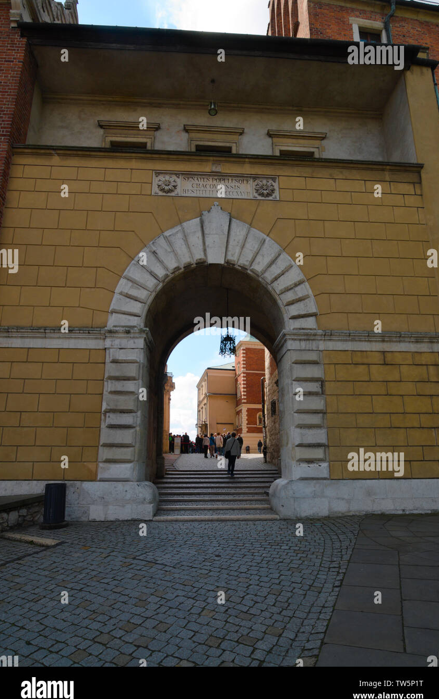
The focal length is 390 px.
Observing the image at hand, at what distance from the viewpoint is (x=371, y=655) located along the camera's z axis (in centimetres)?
252

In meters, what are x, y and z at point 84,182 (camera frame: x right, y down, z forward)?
(-2.96, -3.69, 8.64)

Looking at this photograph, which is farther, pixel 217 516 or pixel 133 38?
pixel 133 38

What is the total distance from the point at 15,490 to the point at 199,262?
5.69 metres

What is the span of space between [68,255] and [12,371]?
2.65 meters

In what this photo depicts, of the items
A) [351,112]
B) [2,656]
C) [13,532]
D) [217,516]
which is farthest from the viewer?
[351,112]

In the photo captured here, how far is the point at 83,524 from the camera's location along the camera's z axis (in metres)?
6.84

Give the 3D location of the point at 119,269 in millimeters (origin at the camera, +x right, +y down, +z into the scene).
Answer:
(-2098, -1695, 8265)

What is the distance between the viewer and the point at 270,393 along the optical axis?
1827 cm

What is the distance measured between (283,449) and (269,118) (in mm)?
9030

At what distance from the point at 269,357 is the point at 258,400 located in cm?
1960

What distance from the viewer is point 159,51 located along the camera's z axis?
954 cm

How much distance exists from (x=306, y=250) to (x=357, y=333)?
2146 millimetres

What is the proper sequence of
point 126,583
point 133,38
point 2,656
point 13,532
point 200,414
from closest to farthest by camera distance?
point 2,656
point 126,583
point 13,532
point 133,38
point 200,414

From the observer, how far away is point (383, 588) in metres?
3.70

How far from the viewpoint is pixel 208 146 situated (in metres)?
10.7

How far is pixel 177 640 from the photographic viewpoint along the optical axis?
2.86m

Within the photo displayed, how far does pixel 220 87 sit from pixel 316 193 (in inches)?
172

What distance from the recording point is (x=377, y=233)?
8.88 m

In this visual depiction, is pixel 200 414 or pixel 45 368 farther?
pixel 200 414

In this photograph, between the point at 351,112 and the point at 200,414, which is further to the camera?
the point at 200,414

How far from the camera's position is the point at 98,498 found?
7.12 meters

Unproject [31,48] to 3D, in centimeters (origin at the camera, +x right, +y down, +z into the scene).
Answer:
(-449, -721, 942)
